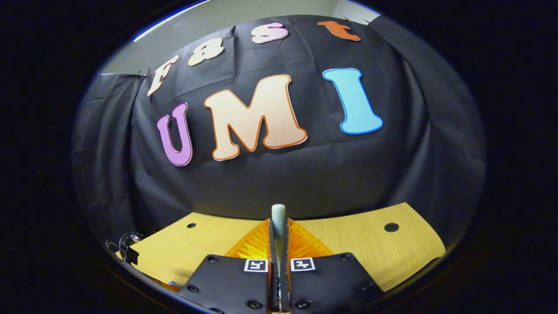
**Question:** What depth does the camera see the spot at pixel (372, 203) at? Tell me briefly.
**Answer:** Depth: 45.6 centimeters.

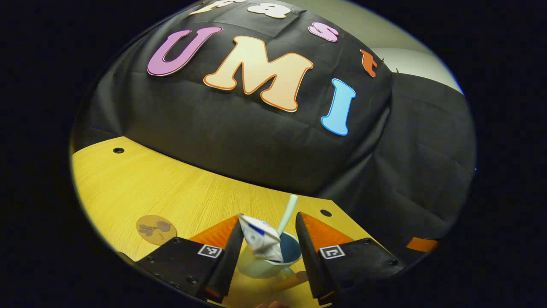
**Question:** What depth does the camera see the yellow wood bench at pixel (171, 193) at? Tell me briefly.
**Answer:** Depth: 26.1 centimeters.

